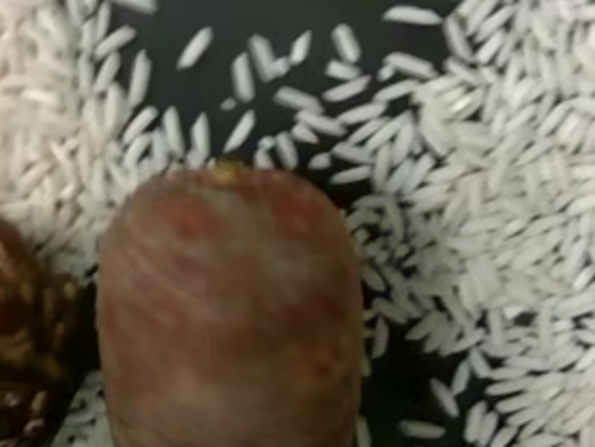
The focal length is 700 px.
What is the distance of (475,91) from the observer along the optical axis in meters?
0.099

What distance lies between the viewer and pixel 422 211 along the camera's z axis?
10.2 centimetres

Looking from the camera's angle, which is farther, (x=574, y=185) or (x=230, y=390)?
(x=574, y=185)

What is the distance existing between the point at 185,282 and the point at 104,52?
39 millimetres

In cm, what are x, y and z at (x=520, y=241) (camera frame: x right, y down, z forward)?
(3.2, 0.3, 10.2)

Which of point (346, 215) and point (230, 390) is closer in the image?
point (230, 390)

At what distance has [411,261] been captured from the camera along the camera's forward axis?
0.337 feet

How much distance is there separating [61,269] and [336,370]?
0.142ft

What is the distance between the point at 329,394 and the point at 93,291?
0.127 ft

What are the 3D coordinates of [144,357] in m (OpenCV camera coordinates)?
(-0.018, 0.016, 0.083)

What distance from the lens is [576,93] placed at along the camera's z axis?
9.9 cm

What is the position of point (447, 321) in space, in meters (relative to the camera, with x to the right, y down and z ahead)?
(0.022, 0.015, 0.104)

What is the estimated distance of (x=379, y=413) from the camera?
0.107 meters

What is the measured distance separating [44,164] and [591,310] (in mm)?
83

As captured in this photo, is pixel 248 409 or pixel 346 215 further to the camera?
pixel 346 215

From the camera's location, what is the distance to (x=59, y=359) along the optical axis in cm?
8.9

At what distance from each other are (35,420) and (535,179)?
0.075m

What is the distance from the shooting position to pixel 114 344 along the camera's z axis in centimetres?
8.6

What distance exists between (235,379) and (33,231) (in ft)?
0.134

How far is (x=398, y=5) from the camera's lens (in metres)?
0.097

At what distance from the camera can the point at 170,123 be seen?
99 millimetres
